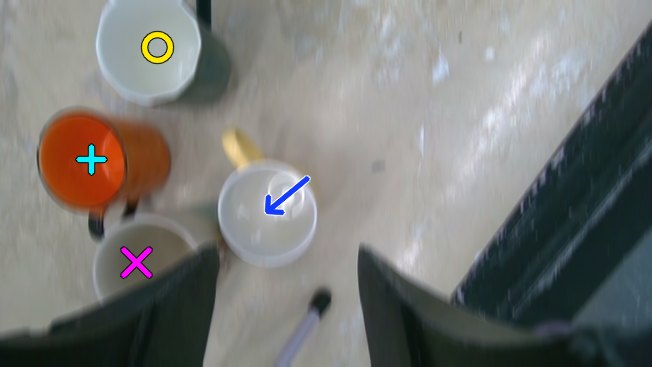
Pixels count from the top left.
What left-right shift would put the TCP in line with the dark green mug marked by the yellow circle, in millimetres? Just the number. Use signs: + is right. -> -113
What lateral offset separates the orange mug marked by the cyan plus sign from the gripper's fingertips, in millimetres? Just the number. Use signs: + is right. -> -221
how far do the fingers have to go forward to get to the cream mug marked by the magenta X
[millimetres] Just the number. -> 76
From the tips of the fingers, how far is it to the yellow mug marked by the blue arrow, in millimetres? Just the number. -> 238
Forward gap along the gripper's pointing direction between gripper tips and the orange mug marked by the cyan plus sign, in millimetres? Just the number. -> 199
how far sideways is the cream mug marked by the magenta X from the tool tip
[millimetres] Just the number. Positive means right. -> -135
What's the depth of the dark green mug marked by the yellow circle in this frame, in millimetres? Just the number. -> 287
